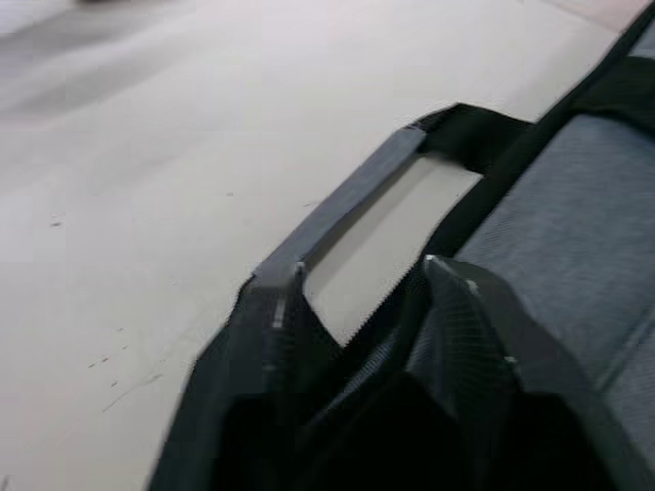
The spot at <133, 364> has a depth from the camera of 141 mm.
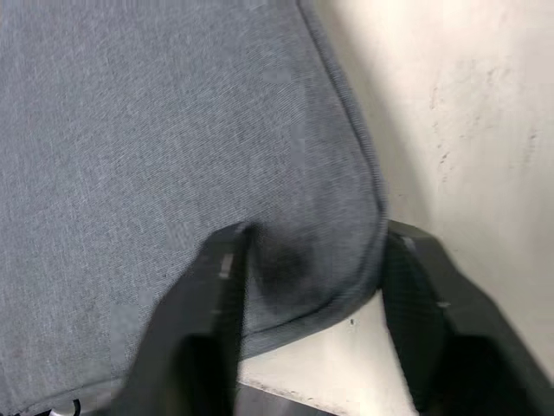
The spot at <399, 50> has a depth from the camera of 105 mm.
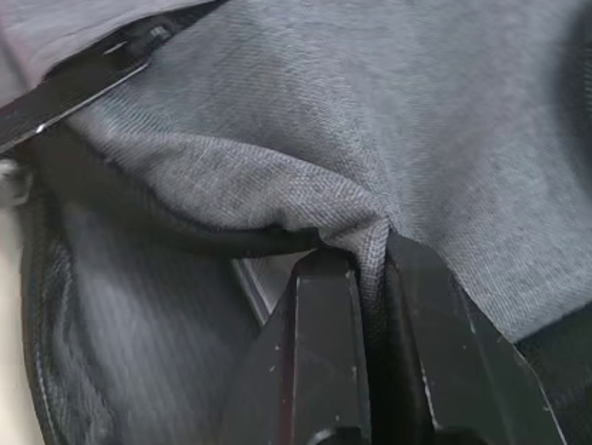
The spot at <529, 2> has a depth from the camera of 137 mm.
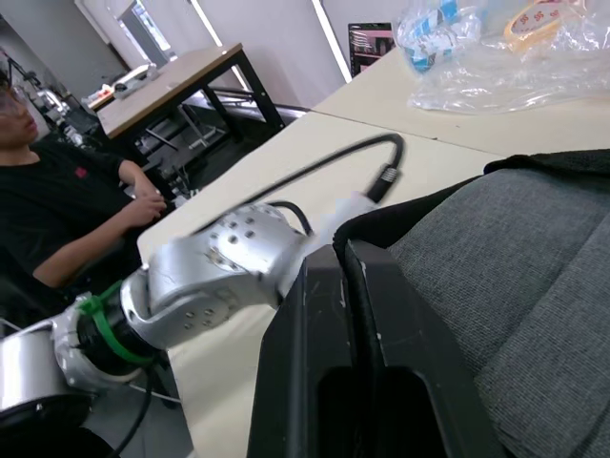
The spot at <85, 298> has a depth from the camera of 263 mm.
